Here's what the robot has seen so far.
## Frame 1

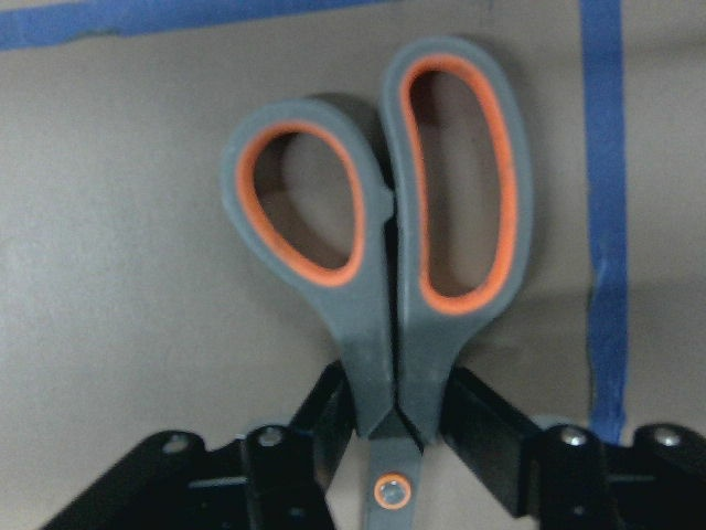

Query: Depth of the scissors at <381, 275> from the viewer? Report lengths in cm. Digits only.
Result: 13.2
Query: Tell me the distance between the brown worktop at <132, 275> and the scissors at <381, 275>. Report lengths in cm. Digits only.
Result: 7.3
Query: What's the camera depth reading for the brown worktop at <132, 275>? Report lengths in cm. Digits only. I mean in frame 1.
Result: 14.8
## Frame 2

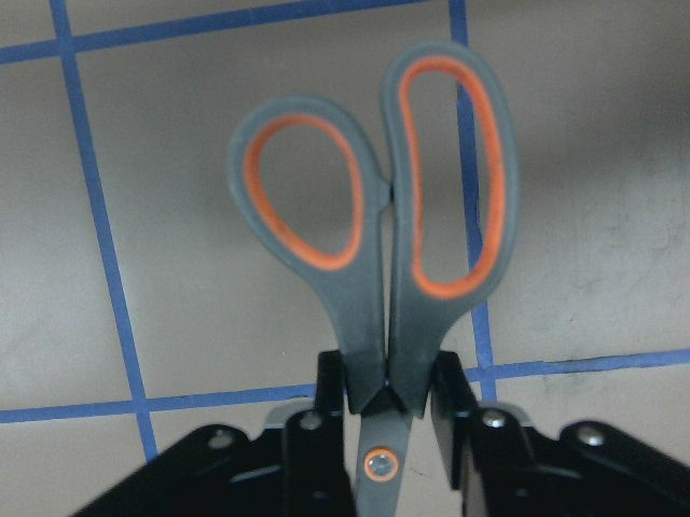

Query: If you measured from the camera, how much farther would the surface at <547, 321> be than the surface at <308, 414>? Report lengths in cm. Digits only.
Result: 21.6
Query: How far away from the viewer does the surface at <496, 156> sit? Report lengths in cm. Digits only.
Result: 26.7
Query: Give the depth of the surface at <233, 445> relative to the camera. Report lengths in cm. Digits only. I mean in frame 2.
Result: 10.2
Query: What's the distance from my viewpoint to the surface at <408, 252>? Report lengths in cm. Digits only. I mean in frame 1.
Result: 13.2
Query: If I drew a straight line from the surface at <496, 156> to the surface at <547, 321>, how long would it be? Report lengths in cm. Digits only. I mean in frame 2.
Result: 12.4
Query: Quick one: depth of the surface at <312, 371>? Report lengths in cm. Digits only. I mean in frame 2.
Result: 33.9
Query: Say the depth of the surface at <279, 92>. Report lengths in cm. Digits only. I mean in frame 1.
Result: 13.9
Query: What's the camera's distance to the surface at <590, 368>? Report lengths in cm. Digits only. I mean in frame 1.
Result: 14.4
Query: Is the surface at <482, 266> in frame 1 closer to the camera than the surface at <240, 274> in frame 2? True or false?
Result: True.
